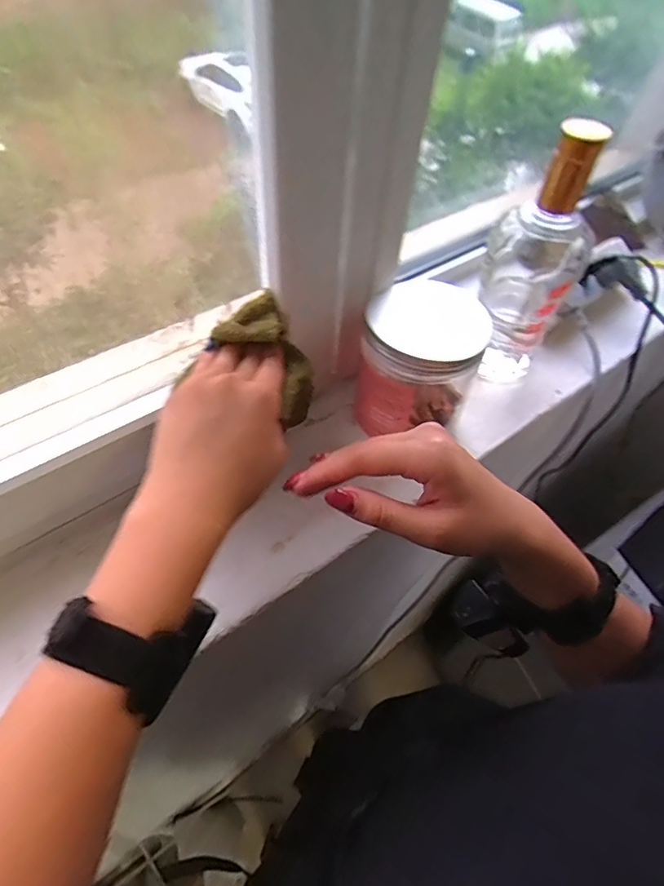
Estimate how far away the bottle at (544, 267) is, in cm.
43.2
